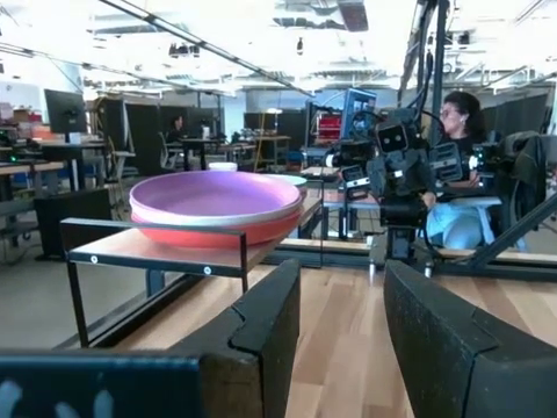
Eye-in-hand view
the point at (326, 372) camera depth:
0.43 m
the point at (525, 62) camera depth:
4.31 m
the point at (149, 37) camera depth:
4.86 m
